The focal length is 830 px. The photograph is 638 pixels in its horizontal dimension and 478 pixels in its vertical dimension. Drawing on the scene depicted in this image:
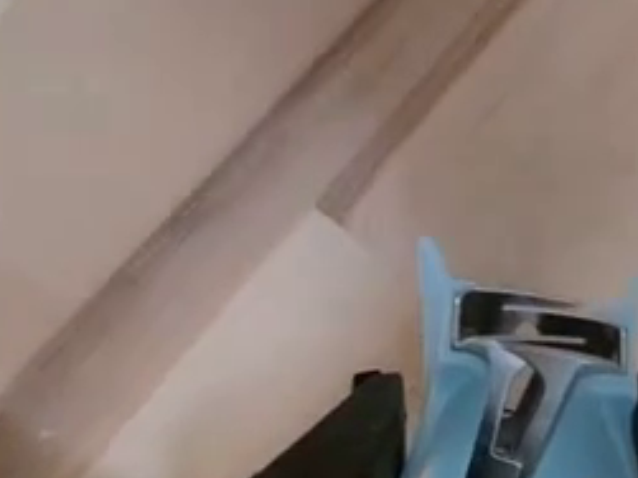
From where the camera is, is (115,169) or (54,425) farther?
(54,425)

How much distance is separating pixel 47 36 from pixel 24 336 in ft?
0.187

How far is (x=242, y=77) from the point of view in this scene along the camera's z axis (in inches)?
4.87

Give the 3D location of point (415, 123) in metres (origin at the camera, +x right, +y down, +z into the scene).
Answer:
(0.015, -0.017, 0.122)

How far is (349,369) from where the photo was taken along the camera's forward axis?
0.485ft

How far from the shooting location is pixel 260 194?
0.133 meters

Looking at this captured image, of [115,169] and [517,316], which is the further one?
[115,169]

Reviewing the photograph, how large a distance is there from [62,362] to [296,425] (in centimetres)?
4.4

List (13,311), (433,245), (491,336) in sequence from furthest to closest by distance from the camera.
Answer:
(13,311) > (433,245) > (491,336)

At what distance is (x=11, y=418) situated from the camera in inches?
6.57

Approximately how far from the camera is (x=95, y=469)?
0.171 m

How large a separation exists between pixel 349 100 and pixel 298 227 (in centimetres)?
2.3

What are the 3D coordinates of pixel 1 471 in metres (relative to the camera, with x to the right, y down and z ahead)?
(-0.063, 0.047, 0.175)

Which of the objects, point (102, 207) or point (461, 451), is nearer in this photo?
point (461, 451)

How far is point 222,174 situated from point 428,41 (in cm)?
3.9

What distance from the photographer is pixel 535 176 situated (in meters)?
0.123

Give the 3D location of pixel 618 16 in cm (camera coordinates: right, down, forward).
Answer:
(4.1, -3.0, 10.8)

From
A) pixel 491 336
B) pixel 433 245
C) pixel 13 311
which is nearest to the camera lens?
pixel 491 336

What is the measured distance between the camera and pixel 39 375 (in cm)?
16.0

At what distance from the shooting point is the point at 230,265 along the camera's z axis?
5.55 inches

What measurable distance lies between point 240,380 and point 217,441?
0.054 feet

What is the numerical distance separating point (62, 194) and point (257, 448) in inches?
2.36

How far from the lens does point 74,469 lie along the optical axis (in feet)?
0.562
